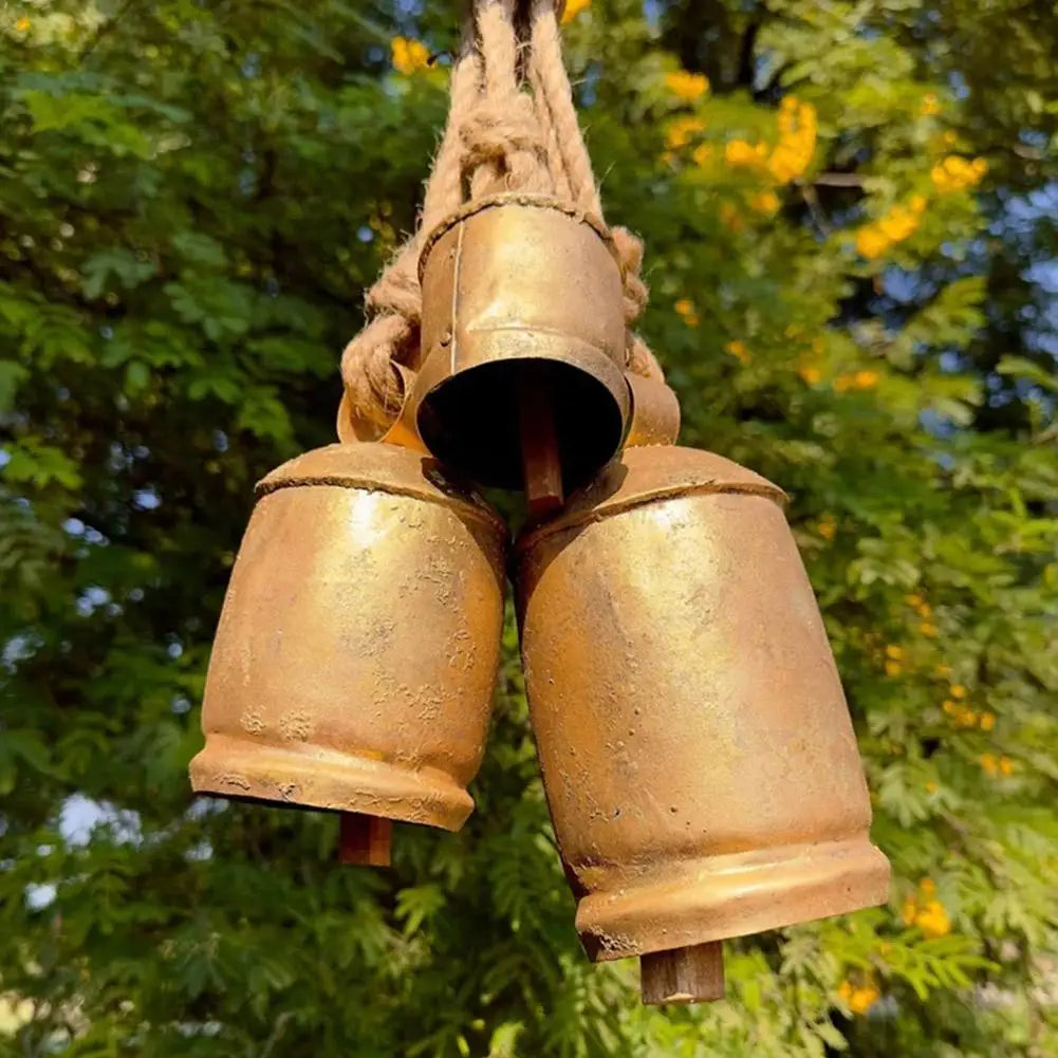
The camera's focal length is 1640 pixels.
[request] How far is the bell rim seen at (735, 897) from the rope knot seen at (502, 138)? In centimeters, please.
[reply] ~26.5cm
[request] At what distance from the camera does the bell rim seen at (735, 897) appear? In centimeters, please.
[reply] ~48.2cm
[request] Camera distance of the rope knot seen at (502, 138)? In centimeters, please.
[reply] ~56.4cm
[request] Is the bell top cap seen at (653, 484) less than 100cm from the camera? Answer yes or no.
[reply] yes
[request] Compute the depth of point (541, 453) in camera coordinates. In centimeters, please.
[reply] ~53.3cm
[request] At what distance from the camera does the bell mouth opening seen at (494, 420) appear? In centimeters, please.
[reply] ~56.6cm
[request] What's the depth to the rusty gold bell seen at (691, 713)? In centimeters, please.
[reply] ~50.5cm
